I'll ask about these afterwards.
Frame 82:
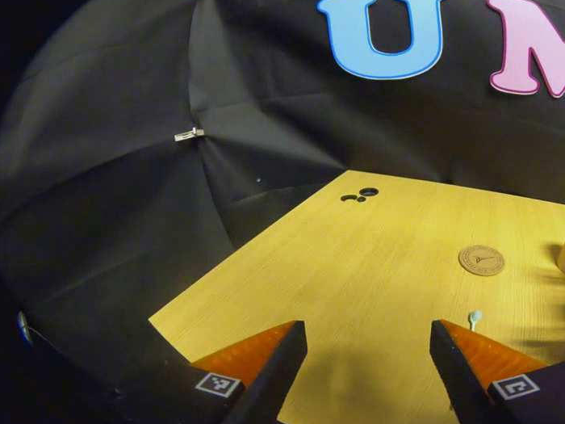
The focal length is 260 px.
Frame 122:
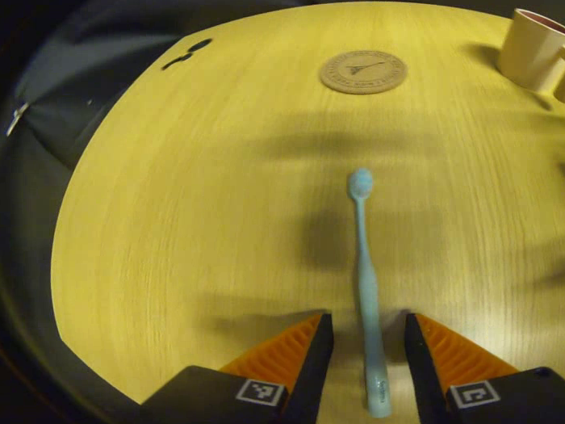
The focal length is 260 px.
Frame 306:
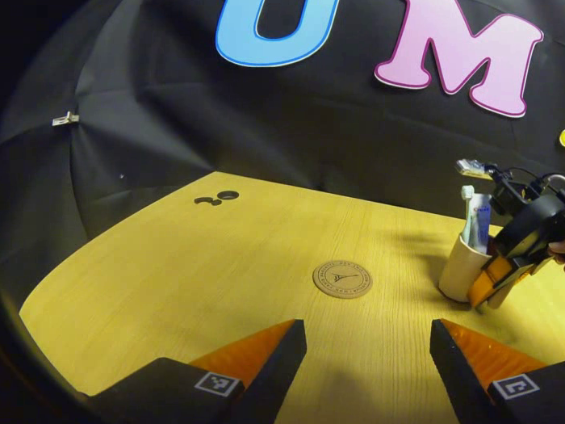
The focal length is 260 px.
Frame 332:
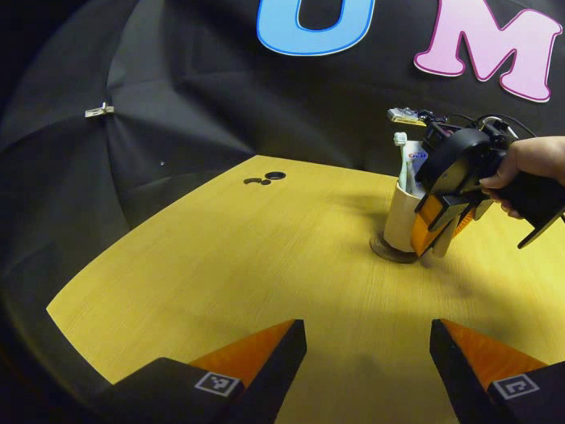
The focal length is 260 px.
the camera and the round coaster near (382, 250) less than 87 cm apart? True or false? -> true
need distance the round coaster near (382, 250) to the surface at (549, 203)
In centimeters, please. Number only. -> 24.3
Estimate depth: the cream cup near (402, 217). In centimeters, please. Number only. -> 31.2
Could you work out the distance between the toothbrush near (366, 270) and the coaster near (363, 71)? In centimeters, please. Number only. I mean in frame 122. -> 21.2
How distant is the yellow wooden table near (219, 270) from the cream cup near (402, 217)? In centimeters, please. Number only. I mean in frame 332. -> 25.6
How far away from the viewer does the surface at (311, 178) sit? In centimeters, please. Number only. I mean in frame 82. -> 81.3
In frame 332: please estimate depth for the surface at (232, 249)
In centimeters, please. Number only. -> 37.4
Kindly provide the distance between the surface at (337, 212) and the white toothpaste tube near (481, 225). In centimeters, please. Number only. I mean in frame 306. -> 33.2
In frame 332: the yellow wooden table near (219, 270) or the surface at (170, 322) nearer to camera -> surface at (170, 322)
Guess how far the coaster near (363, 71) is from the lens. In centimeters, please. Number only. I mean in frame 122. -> 21.3
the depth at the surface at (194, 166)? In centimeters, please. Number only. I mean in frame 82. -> 70.4
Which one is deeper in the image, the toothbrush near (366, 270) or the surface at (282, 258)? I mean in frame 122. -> surface at (282, 258)
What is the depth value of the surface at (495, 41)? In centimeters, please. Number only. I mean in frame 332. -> 30.5
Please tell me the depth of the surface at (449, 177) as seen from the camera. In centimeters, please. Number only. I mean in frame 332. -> 21.5
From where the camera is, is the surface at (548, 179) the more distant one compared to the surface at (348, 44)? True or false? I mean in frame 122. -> false
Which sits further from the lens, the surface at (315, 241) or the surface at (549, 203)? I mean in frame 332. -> surface at (315, 241)
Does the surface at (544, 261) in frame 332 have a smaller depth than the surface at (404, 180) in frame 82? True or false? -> true
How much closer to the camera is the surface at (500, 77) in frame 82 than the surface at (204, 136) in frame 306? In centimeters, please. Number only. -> 31.4
